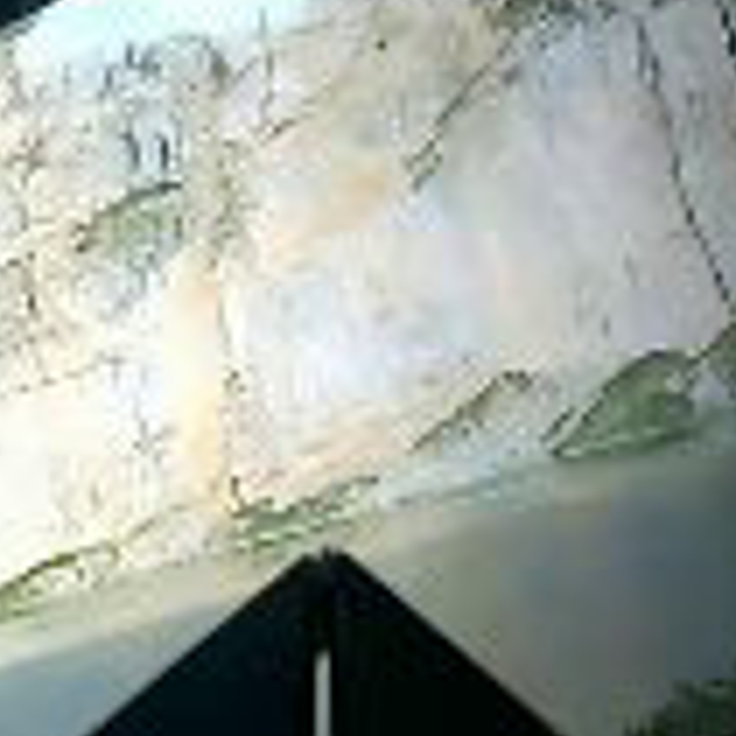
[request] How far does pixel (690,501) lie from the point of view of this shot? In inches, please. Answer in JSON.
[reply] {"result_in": 22.5}
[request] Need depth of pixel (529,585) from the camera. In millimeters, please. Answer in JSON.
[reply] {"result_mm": 538}
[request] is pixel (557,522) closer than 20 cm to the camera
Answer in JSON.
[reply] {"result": false}
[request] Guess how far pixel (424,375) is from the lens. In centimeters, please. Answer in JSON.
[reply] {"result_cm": 53.4}
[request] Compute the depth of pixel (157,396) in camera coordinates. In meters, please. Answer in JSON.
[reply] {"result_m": 0.496}
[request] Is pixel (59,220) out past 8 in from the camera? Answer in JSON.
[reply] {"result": true}
